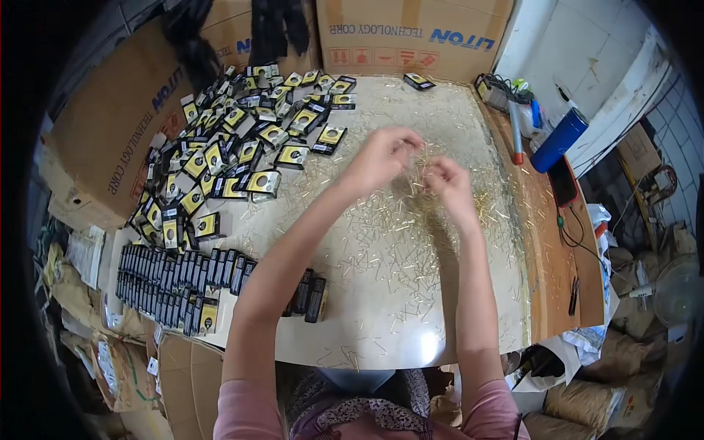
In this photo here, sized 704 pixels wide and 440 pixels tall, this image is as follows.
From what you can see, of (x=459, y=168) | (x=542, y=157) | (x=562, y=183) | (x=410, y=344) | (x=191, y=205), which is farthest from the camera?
(x=562, y=183)

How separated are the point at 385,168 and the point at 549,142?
1.646ft

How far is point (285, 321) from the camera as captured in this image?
1.175ft

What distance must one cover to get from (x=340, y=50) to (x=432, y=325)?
0.785 metres

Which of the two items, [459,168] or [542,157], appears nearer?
[459,168]

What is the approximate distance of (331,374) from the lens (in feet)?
1.121

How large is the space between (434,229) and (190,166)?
0.561 m

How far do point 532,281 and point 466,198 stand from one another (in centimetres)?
27.4

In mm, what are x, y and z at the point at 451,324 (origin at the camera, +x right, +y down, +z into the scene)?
(148, 183, 361)

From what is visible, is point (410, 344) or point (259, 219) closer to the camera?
point (410, 344)

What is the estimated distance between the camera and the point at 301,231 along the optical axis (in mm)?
250

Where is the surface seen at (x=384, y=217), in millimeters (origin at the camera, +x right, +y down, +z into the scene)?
(25, -13, 435)

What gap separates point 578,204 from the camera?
39.1 cm

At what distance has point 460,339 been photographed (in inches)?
12.07

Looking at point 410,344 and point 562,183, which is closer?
point 410,344

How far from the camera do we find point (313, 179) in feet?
1.527

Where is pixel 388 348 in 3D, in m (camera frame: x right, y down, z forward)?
(0.031, 0.215, 0.345)

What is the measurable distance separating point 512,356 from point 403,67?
983 millimetres

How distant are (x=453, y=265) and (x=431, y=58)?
0.643m

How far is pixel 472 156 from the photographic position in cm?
50.0

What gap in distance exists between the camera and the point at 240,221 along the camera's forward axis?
16.87 inches

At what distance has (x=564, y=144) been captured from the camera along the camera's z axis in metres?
0.382

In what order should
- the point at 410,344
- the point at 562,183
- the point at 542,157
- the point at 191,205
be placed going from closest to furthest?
the point at 410,344
the point at 191,205
the point at 542,157
the point at 562,183
